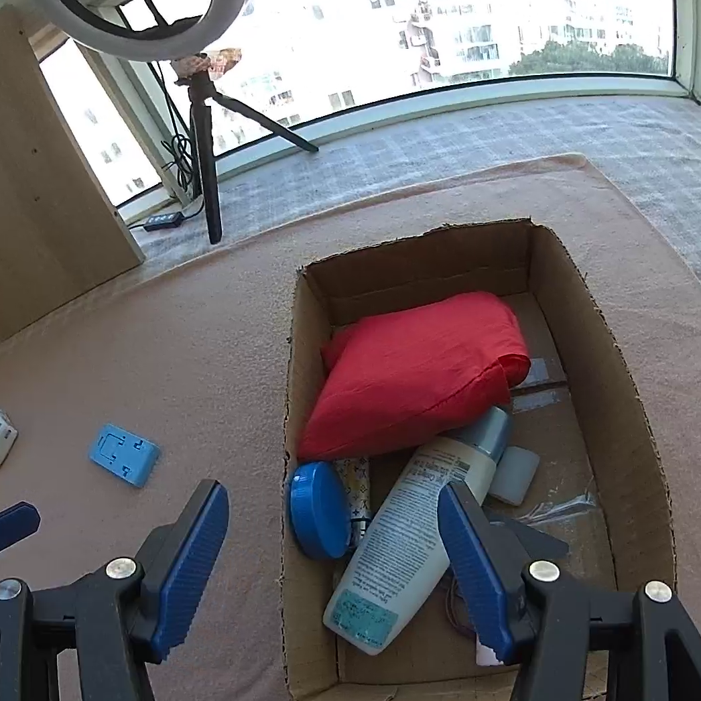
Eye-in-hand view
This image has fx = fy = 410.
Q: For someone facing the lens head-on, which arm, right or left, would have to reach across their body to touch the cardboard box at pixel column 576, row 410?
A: right
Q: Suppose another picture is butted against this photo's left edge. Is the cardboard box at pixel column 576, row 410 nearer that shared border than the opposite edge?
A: no
